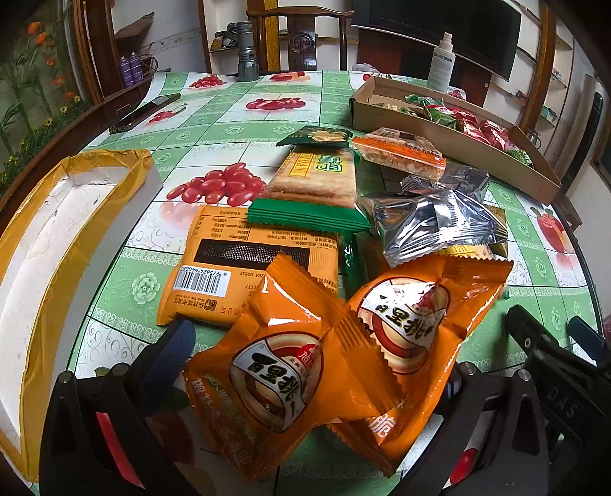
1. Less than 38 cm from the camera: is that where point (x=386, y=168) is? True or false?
true
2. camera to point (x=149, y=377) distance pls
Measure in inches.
2.4 in
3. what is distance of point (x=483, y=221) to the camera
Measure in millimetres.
86 mm
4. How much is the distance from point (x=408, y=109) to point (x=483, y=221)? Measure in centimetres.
32.1 cm
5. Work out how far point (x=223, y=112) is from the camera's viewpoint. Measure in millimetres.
289 mm
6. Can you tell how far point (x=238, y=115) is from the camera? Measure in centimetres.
27.5 cm
